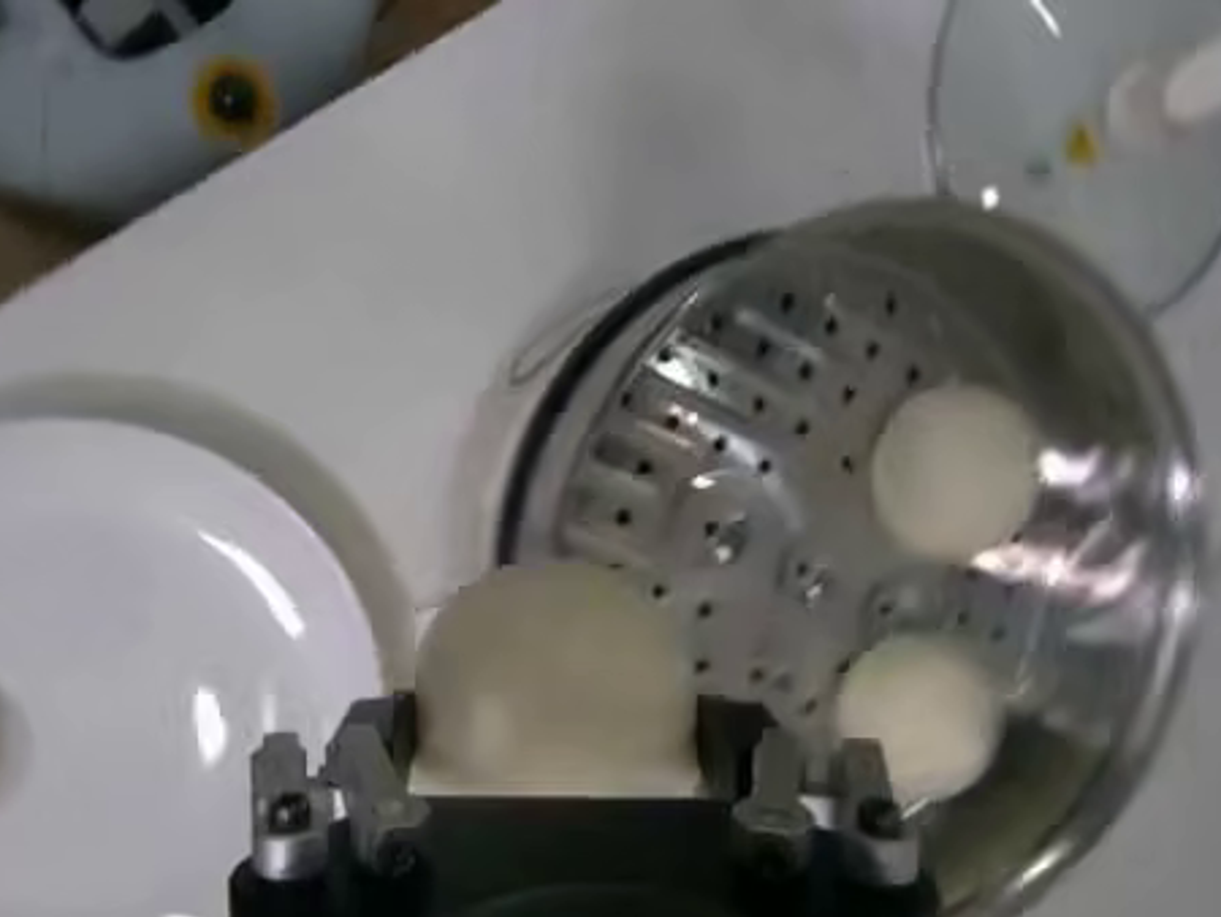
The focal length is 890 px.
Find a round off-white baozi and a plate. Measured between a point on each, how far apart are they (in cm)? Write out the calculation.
Round off-white baozi: at (956, 446), depth ≈ 38.0 cm
Plate: at (58, 565), depth ≈ 44.7 cm
Difference across the image ≈ 42.4 cm
Depth difference = 44.7 - 38.0 = 6.7 cm
Straight-line distance = sqrt(difference across the image^2 + depth difference^2) = sqrt(42.4^2 + 6.7^2) = 42.9 cm
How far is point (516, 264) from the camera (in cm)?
50.6
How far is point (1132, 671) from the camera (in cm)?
38.7
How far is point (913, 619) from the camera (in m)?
0.424
